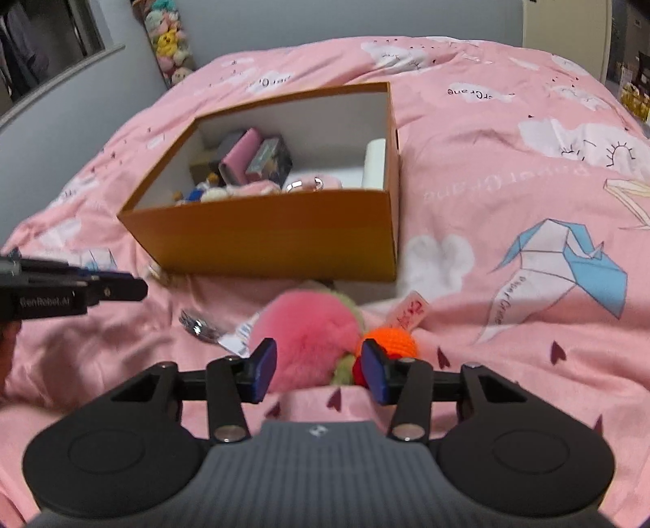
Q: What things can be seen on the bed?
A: An open box of small items, a fluffy pink ball, a small orange ball, a metal clip
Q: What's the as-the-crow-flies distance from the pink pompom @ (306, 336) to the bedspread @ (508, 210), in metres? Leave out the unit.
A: 0.197
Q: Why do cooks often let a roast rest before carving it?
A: Resting helps the meat hold on to its juices when it is cut.
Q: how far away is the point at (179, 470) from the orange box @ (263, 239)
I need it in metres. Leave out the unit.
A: 0.242
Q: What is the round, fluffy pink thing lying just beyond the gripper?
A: It is a fuzzy pink pompom or plush ball.
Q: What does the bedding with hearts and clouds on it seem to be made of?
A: Soft fabric
